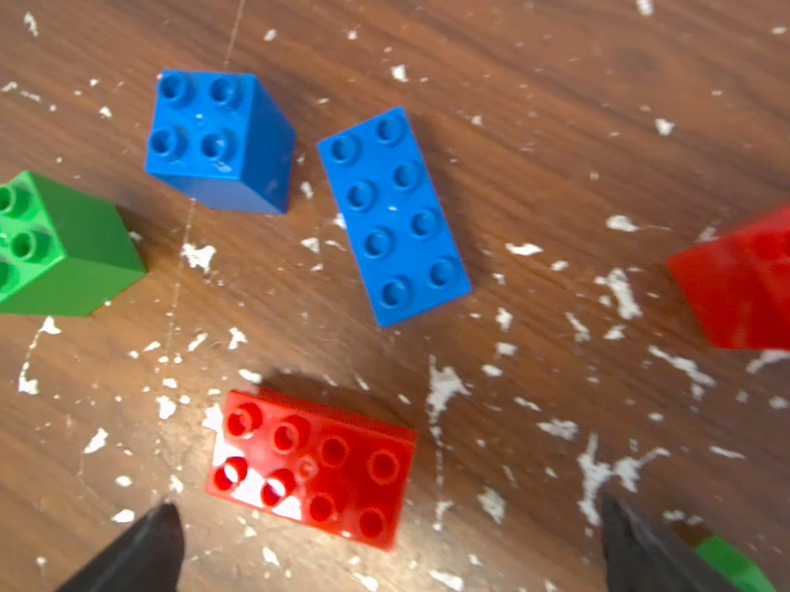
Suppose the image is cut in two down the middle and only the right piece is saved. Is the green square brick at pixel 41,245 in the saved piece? no
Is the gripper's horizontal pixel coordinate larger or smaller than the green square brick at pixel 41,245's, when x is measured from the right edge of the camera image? smaller
